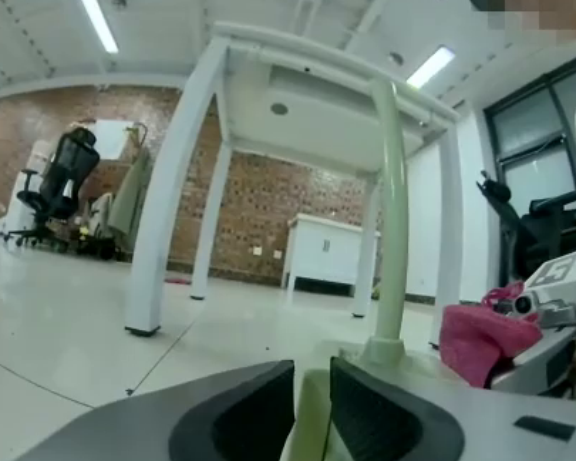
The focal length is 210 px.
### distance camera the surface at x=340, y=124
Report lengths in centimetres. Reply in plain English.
The depth is 64.7 centimeters.

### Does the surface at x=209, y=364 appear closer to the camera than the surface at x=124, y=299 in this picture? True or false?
True

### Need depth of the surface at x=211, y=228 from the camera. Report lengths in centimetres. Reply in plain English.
86.1 centimeters from the camera.

